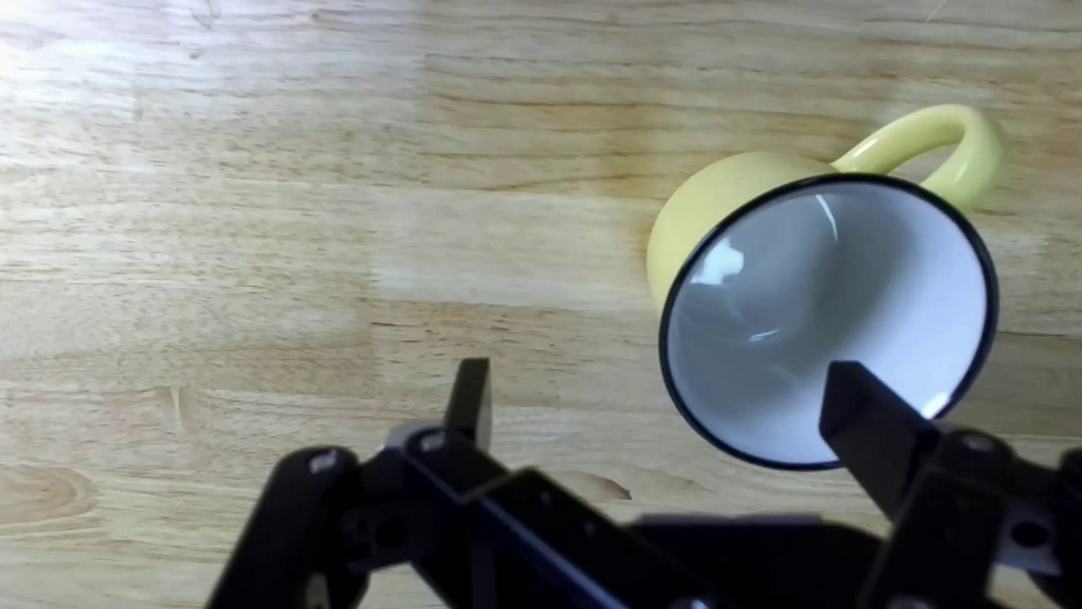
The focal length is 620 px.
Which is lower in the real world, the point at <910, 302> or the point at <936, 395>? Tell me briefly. It's the point at <910, 302>.
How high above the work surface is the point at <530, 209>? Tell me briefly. It's 0.0 centimeters up.
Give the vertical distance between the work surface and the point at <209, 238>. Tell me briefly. It's 0.0 centimeters up.
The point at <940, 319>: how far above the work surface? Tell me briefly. Its height is 7.1 centimeters.
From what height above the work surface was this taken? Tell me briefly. The camera is at 25.5 centimeters.
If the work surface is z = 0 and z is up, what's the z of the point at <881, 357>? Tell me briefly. Its height is 5.5 centimeters.
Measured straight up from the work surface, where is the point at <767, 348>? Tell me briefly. Its height is 1.6 centimeters.
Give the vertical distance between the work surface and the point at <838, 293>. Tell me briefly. It's 1.6 centimeters up.
